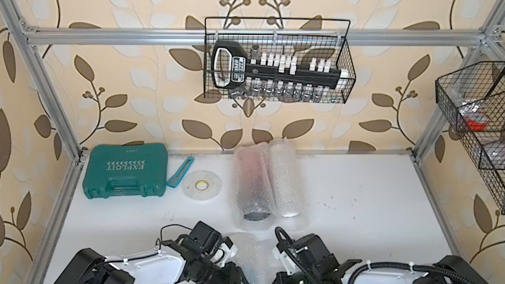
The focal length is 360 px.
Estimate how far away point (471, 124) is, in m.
0.830
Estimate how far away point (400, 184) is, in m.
1.143
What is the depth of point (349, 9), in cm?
89.1
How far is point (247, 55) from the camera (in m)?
0.834
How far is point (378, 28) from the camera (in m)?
0.929
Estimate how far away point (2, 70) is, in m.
0.897
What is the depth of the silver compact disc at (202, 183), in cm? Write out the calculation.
Opposite edges: (180, 183), (223, 183)
Physical size: about 13.4 cm
Size in pixels = 223 - 180 = 43 px
Distance from the camera = focal length * physical size / size in pixels = 360 * 13.4 / 43 = 112.2 cm
